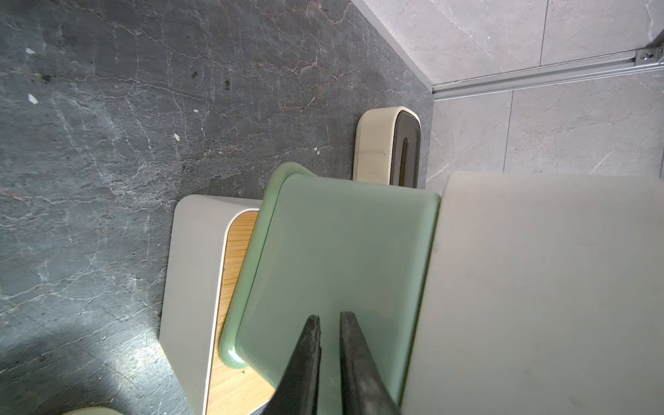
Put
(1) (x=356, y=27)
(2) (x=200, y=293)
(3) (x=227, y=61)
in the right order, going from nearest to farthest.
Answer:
(2) (x=200, y=293), (3) (x=227, y=61), (1) (x=356, y=27)

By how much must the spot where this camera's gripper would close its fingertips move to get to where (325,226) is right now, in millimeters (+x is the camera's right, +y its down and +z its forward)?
(-3, -37, 21)

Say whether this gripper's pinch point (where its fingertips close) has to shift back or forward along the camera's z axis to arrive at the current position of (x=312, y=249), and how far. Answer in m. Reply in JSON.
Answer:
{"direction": "forward", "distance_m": 0.021}

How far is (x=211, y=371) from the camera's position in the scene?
13.0 cm

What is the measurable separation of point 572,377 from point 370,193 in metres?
0.081

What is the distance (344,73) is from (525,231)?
32.7 cm

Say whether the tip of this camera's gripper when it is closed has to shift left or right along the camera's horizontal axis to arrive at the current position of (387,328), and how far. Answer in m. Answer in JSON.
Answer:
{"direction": "right", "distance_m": 0.021}

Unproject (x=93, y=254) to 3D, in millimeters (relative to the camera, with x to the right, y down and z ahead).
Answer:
(-162, 36, 158)

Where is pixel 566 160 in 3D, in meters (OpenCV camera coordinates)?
(0.549, -0.082, 0.541)

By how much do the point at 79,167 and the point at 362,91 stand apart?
349mm

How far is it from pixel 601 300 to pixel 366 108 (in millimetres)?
376

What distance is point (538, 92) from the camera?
0.571 m

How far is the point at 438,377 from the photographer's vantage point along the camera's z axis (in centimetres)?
7.6

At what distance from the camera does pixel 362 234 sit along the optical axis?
0.344 ft

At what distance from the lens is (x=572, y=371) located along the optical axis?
2.41 inches

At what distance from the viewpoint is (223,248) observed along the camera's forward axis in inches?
5.06

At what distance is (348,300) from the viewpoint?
0.326 ft

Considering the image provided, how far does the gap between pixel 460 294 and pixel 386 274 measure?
2.6 cm

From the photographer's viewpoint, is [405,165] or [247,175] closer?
[247,175]

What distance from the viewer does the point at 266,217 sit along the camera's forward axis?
0.449 ft

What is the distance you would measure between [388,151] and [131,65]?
0.282 m

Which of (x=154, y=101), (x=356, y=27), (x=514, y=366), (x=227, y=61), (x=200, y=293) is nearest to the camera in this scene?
(x=514, y=366)

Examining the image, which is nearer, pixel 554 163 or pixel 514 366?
pixel 514 366

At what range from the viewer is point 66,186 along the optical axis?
0.476 feet

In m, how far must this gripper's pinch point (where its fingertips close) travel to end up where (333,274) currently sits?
0.021

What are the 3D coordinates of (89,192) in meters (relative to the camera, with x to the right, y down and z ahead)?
(-0.160, -0.004, 0.153)

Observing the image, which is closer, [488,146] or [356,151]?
[356,151]
